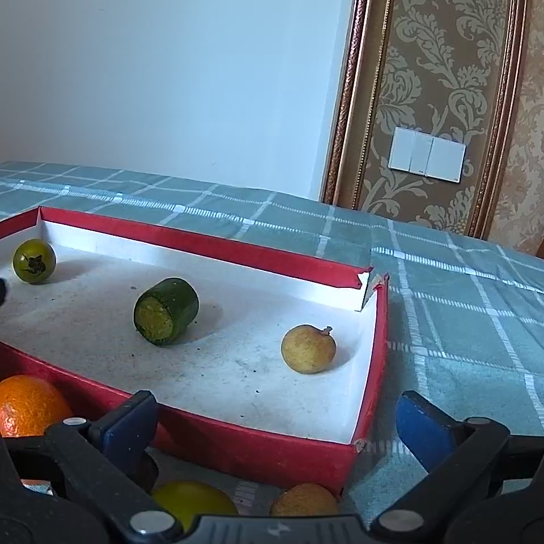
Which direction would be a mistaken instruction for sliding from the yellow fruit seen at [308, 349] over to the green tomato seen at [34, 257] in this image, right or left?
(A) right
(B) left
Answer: (A) right
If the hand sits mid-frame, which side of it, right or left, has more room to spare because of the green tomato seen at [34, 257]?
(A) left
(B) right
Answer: (B) right
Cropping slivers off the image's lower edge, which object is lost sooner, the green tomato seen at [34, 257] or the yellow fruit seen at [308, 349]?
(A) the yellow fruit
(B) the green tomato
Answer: (A) the yellow fruit
